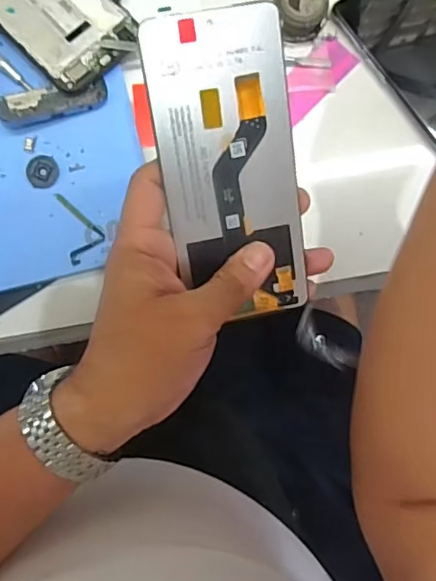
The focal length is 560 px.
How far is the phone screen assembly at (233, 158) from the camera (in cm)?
30.0
